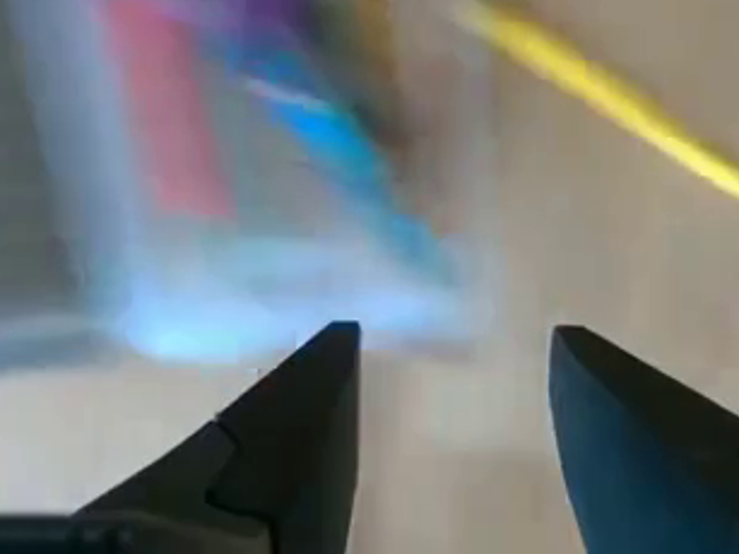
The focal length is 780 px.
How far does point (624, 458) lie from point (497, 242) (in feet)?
0.74

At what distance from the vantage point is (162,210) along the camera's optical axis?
0.31 m

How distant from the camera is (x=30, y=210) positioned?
0.32m

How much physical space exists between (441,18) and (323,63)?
4.7 cm

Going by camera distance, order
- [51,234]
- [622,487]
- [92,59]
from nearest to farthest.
1. [622,487]
2. [92,59]
3. [51,234]

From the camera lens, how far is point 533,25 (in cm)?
27.5

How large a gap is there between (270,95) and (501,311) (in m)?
0.12

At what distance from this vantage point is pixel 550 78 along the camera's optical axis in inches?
11.04

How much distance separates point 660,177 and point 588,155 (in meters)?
0.03

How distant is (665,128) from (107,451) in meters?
0.27

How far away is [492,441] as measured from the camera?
33.0 cm

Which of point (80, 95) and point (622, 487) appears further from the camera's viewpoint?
point (80, 95)

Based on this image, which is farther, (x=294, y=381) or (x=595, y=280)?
(x=595, y=280)

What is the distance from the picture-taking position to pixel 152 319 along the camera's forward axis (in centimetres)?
32.9

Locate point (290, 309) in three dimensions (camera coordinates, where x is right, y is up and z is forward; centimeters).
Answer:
(-3.2, -1.3, 32.1)

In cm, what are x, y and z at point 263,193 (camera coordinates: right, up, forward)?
(-4.1, 3.3, 30.6)

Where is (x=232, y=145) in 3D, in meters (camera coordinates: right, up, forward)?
(-0.053, 0.051, 0.301)

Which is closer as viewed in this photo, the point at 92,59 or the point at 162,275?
the point at 92,59

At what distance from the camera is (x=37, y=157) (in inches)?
12.24

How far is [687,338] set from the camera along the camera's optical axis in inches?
12.02

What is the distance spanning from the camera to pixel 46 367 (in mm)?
343

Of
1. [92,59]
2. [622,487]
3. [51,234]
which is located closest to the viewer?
[622,487]

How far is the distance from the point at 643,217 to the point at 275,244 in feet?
0.47
